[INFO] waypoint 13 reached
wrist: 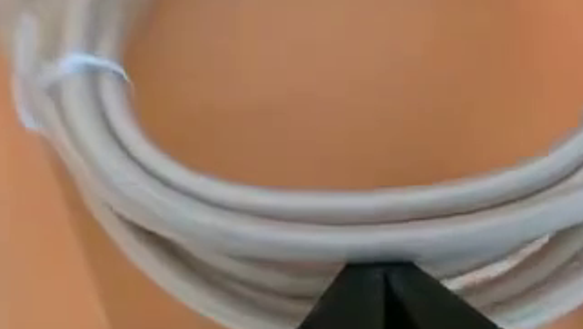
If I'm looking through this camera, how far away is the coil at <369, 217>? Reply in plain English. The coil at <369, 217> appears at a camera distance of 104 mm.
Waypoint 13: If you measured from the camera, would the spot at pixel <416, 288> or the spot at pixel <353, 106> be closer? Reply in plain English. Between the spot at pixel <416, 288> and the spot at pixel <353, 106>, the one more in the foreground is the spot at pixel <416, 288>.
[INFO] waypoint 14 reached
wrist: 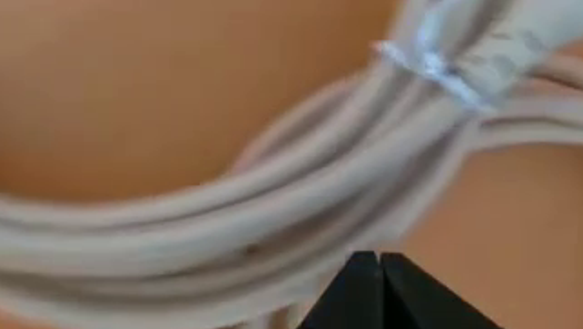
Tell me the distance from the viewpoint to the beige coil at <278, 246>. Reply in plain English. The beige coil at <278, 246> sits 110 mm from the camera.
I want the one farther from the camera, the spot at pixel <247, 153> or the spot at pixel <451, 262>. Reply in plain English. Out of the spot at pixel <247, 153> and the spot at pixel <451, 262>, the one further from the camera is the spot at pixel <451, 262>.
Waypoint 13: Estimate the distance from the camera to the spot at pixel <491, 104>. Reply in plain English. The camera depth at the spot at pixel <491, 104> is 171 mm.
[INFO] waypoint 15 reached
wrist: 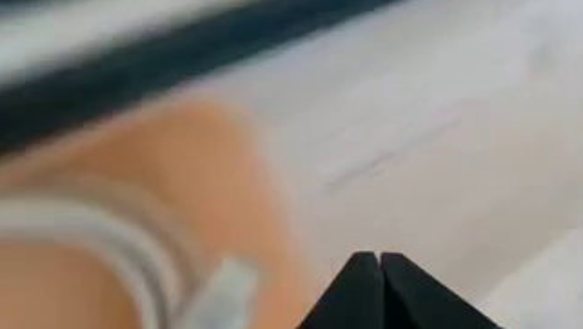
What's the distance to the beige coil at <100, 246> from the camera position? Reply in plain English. The camera is separated from the beige coil at <100, 246> by 199 mm.
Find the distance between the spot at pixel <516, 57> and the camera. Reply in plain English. In this image, the depth of the spot at pixel <516, 57> is roughly 288 mm.
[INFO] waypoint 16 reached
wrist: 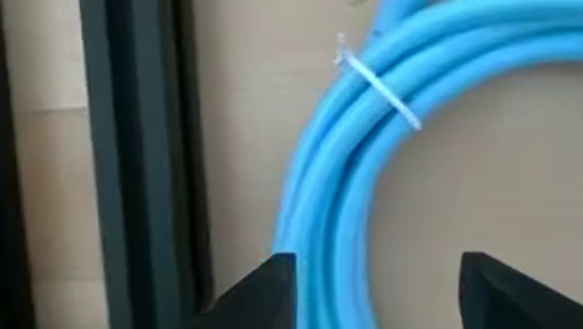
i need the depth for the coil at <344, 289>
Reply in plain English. The z-distance from the camera to the coil at <344, 289> is 131 mm.
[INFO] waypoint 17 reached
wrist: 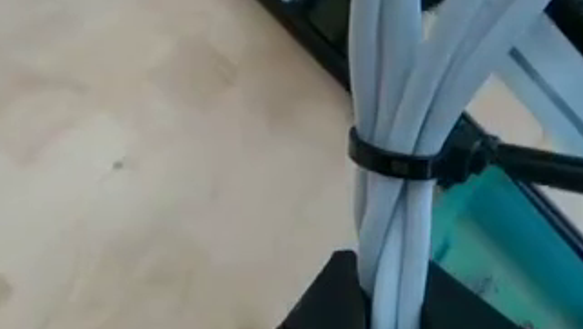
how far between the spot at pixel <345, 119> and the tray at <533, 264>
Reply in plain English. A straight line from the spot at pixel <345, 119> to the tray at <533, 264> would be 198 mm long.
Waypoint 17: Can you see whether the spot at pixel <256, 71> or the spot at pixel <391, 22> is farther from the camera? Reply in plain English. In terms of distance to the camera, between the spot at pixel <256, 71> and the spot at pixel <391, 22> the larger belongs to the spot at pixel <256, 71>.
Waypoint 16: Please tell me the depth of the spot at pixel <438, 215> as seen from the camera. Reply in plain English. The spot at pixel <438, 215> is at a depth of 142 mm.
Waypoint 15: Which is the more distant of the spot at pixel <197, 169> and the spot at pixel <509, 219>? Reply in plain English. Checking the spot at pixel <197, 169> against the spot at pixel <509, 219>, the farther from the camera turns out to be the spot at pixel <509, 219>.
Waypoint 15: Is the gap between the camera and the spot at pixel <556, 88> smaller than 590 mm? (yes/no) yes
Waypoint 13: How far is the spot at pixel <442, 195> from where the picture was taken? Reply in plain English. The camera depth at the spot at pixel <442, 195> is 104 mm.
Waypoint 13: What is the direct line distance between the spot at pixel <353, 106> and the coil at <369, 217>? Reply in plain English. The estimated distance from the coil at <369, 217> to the spot at pixel <353, 106> is 68 mm.
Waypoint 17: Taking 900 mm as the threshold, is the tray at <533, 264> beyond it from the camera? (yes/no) no
